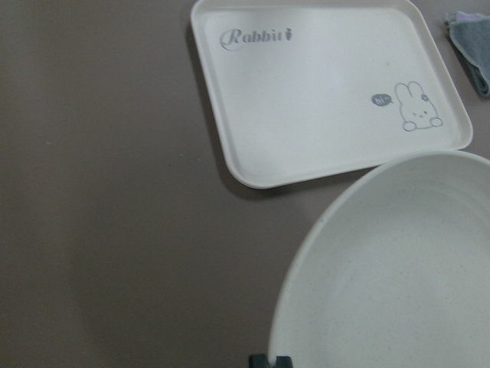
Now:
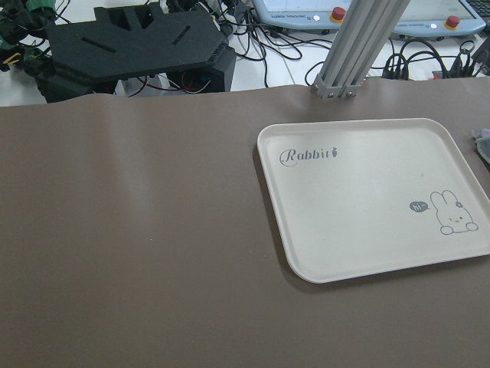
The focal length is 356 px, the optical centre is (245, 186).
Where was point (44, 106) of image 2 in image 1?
out of view
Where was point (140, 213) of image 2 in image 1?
[36, 108]
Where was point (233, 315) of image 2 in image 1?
[161, 228]
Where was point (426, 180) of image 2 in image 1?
[391, 70]
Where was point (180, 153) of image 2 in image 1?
[88, 31]
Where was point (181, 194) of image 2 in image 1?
[92, 84]
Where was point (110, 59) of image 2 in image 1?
out of view
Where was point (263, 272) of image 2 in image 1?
[198, 178]
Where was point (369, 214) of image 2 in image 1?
[325, 108]
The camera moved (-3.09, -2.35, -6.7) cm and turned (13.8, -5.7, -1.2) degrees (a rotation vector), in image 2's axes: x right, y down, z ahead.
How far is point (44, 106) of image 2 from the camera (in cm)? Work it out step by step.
In image 1: out of view, so can't triangulate
Depth by eye ≈ 45.2 cm
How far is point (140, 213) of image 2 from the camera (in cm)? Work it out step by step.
In image 1: (36, 108)
Lens distortion: small
Without the rotation = (36, 108) rotated by (-13.8, 5.7, 1.2) degrees = (86, 193)
Shift in x = 86 − 140 = -54 px
Pixels from centre = 86 − 245 = -159 px
Depth = (focal length × move right − pixels from centre × move ahead) ÷ shift = (356 × (-3.09) − (-159) × (-6.7)) ÷ (-54) = (-1100.04 − 1065.3) ÷ (-54) = -2165.34 ÷ (-54) = 40.1 cm
